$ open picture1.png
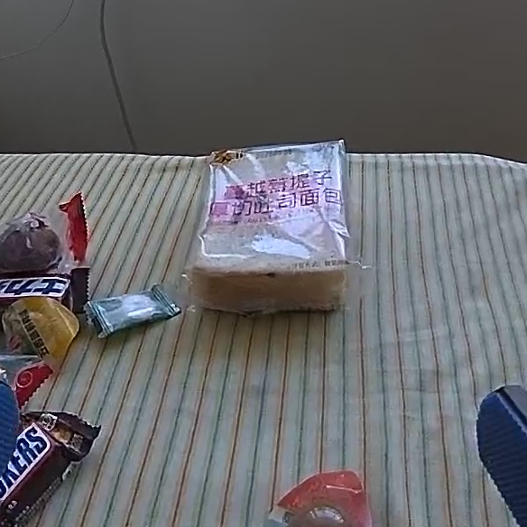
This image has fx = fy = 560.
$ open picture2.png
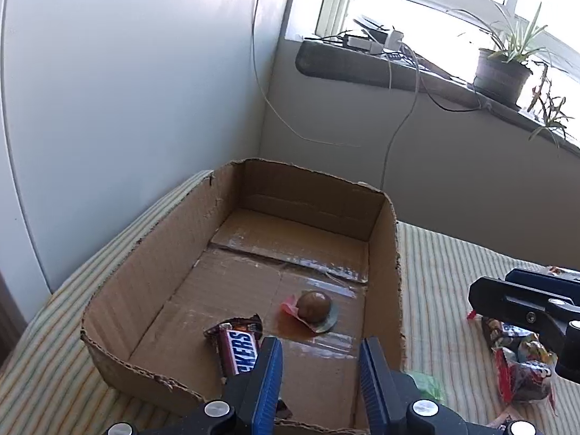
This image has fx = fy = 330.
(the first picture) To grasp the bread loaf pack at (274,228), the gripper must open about 3.1 in.
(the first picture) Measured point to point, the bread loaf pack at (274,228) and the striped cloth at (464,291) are 4.5 in apart.
